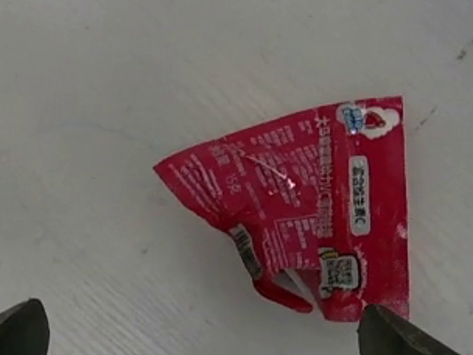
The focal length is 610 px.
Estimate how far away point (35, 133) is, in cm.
26.2
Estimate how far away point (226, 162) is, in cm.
23.5
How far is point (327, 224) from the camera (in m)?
0.244
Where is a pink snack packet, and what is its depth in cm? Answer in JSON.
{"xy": [305, 187], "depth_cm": 23.6}
